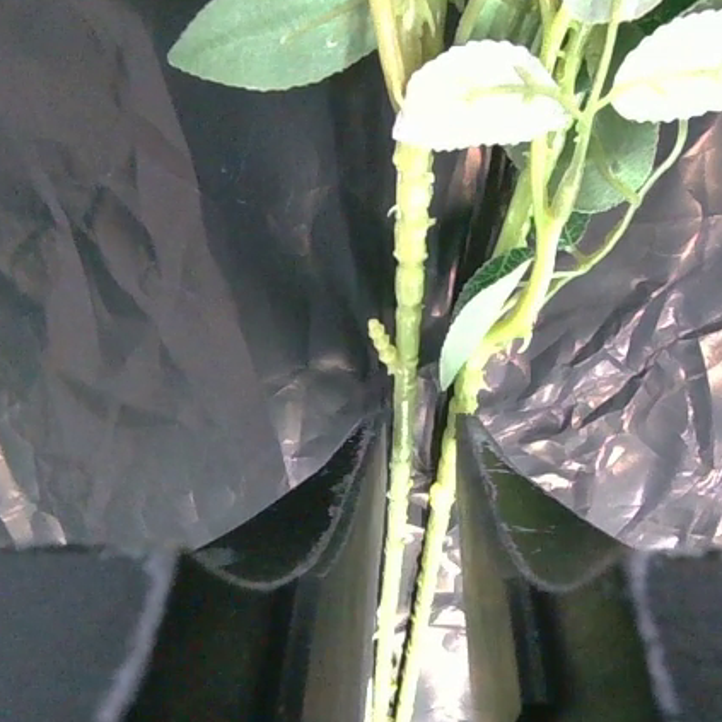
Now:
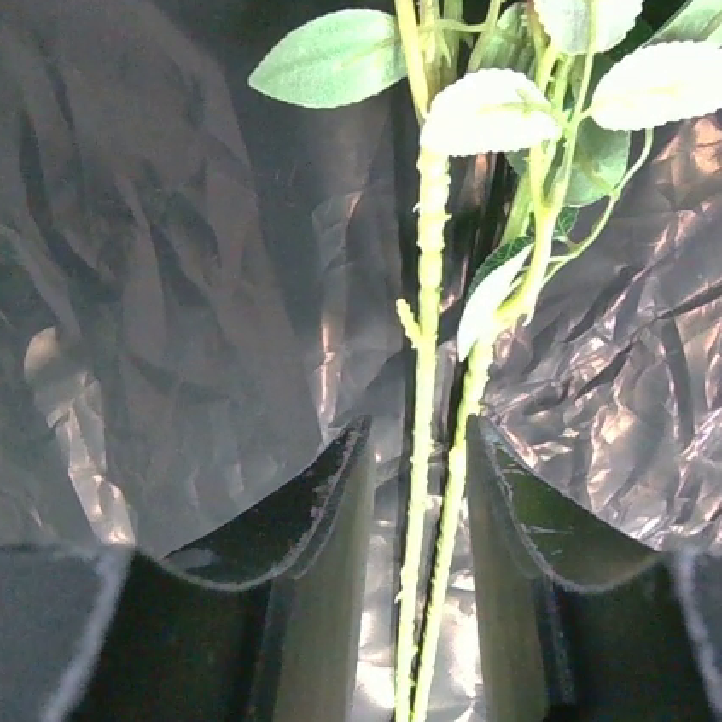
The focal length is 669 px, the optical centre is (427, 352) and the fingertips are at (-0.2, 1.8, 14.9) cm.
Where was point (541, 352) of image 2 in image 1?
[541, 376]
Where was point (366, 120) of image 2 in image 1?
[330, 99]
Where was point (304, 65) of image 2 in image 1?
[243, 36]
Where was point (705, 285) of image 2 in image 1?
out of view
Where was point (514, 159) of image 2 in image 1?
[513, 152]
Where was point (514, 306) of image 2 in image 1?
[508, 329]
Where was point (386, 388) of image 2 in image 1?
[359, 415]
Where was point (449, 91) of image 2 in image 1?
[429, 69]
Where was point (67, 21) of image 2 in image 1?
out of view
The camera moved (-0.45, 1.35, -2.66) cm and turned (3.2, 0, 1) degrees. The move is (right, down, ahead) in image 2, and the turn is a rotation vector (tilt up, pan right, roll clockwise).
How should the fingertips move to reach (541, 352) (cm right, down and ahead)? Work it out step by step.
Match in image 1: (541, 376)
Lens distortion: small
Corrected for the turn = (541, 376) rotated by (-3.2, 0, -1) degrees = (542, 412)
Parallax in y = 412 − 352 = 60 px
Pixels from centre = 412 − 352 = 60 px
Depth = (focal length × move down − pixels from centre × move ahead) ÷ parallax = (669 × 1.35 − 60 × (-2.66)) ÷ 60 = (903.15 − (-159.6)) ÷ 60 = 1062.75 ÷ 60 = 17.7 cm
Right of the camera = (x − centre x) × depth ÷ focal length = (541 − 427) × 17.7 ÷ 669 = 3.0 cm
Down from the camera = (y − centre y) × depth ÷ focal length = (352 − 352) × 17.7 ÷ 669 = 0.0 cm
From the fingertips = (right, down, depth) − fingertips = (3.0, 0.0, 17.7) − (-0.2, 1.8, 14.9) = (3.2, -1.8, 2.8) cm
Would closing now pinch that exact spot? no
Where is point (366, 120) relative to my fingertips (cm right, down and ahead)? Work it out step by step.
Match in image 1: (330, 99)
Lens distortion: small
Corrected for the turn = (330, 99) rotated by (-3.2, 0, -1) degrees = (328, 143)
Parallax in x = 328 − 366 = -38 px
Pixels from centre = 328 − 427 = -99 px
Depth = (focal length × move right − pixels from centre × move ahead) ÷ parallax = (669 × (-0.45) − (-99) × (-2.66)) ÷ (-38) = (-301.05 − 263.34) ÷ (-38) = -564.39 ÷ (-38) = 14.9 cm
Right of the camera = (x − centre x) × depth ÷ focal length = (366 − 427) × 14.9 ÷ 669 = -1.4 cm
Down from the camera = (y − centre y) × depth ÷ focal length = (120 − 352) × 14.9 ÷ 669 = -5.2 cm
From the fingertips = (right, down, depth) − fingertips = (-1.4, -5.2, 14.9) − (-0.2, 1.8, 14.9) = (-1.2, -7.0, 0.0) cm
Would closing now pinch that exact spot? no
